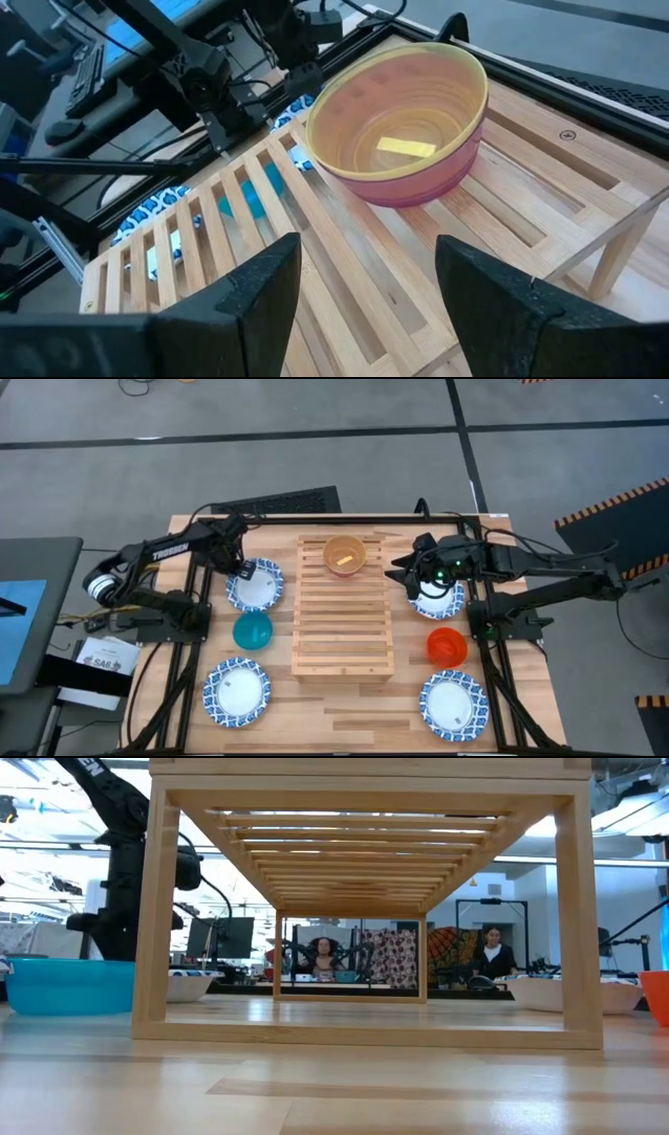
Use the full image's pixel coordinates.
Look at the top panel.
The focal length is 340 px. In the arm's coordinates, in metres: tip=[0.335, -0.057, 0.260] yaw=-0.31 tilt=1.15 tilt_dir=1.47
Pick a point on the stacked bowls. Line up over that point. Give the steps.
Stacked bowls: pixel (401, 120)
Going straight down, the gripper lands at: (440, 346)
Gap right in the image ≈ 0.007 m, after correcting for the viewing angle (in raw pixels, the point is left of the landing spot)
Gap up in the image ≈ 0.159 m
Image right, in the arm's axes = (cos(yaw), sin(yaw)) = (cos(-0.31), sin(-0.31)) = (0.952, -0.305)
Image up, in the arm's axes = (-sin(yaw), cos(yaw)) = (0.305, 0.952)
Move = gap right × image right + gap up × image up = 0.007 × (0.952, -0.305) + 0.159 × (0.305, 0.952) = (0.055, 0.149) m
Goal = tip + move = (0.335, -0.057) + (0.055, 0.149) = (0.390, 0.092) m
Length of the move = √(0.055² + 0.149²) = 0.159 m
Lined up before the move (within 0.02 m)? 0.159 ≥ 0.02, so no
